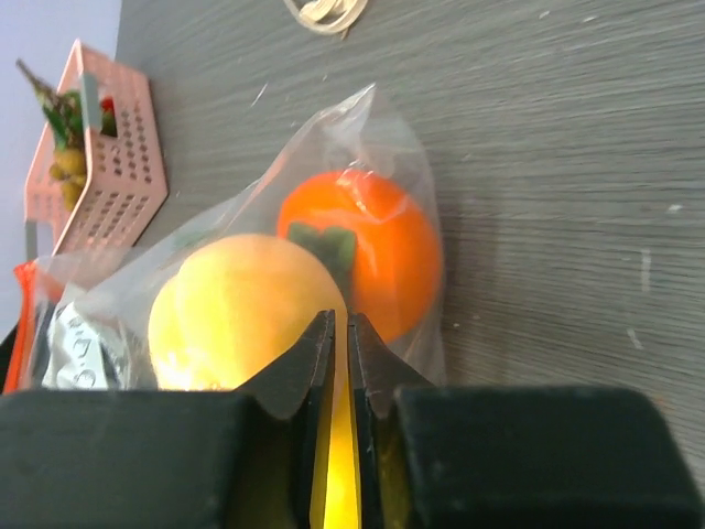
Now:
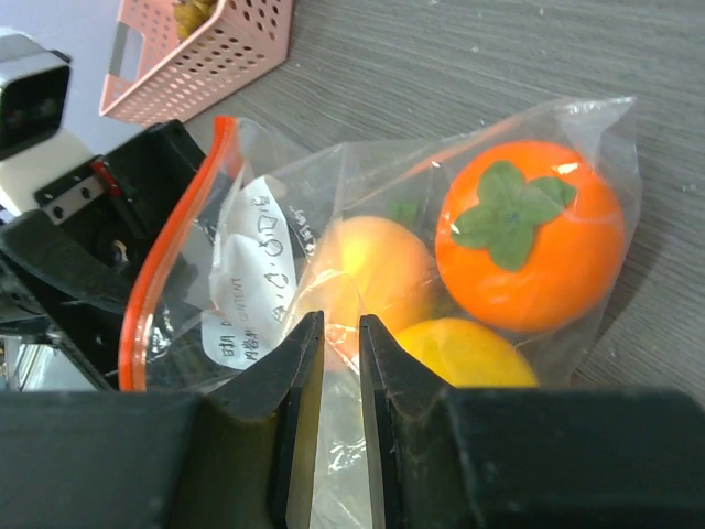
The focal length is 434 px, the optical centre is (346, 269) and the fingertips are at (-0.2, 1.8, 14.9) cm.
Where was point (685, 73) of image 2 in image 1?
[429, 78]
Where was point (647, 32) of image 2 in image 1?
[394, 62]
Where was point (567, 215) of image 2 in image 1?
[368, 220]
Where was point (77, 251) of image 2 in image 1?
out of view
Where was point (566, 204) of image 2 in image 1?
[362, 211]
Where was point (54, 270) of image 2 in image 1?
out of view
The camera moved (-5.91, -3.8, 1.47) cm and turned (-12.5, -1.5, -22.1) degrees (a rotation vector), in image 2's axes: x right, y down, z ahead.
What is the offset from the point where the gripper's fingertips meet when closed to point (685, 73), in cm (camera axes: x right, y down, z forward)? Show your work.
Match in image 1: (429, 78)
Lens distortion: small
With the camera's turn undone = (429, 78) rotated by (12.5, 1.5, 22.1) degrees = (546, 8)
Shift in x = 546 - 685 = -139 px
Pixels from centre = 546 - 346 = 200 px
Depth = (focal length × move right - pixels from centre × move ahead) / shift = (434 × (-5.91) - 200 × 1.47) / (-139) = (-2564.94 - 294) / (-139) = -2858.94 / (-139) = 20.6 cm
Right of the camera ≈ 16.3 cm
Down from the camera ≈ -9.4 cm
From the fingertips = (right, down, depth) - fingertips = (16.3, -9.4, 20.6) - (-0.2, 1.8, 14.9) = (16.5, -11.2, 5.7) cm
Between the fingers? no
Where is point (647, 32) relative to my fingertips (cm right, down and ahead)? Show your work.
Match in image 1: (394, 62)
Lens distortion: small
With the camera's turn undone = (394, 62) rotated by (12.5, 1.5, 22.1) degrees = (518, -26)
Shift in x = 518 - 647 = -129 px
Pixels from centre = 518 - 346 = 172 px
Depth = (focal length × move right - pixels from centre × move ahead) / shift = (434 × (-5.91) - 172 × 1.47) / (-129) = (-2564.94 - 252.84) / (-129) = -2817.78 / (-129) = 21.8 cm
Right of the camera ≈ 15.3 cm
Down from the camera ≈ -12.1 cm
From the fingertips = (right, down, depth) - fingertips = (15.3, -12.1, 21.8) - (-0.2, 1.8, 14.9) = (15.5, -13.9, 6.9) cm
Between the fingers? no
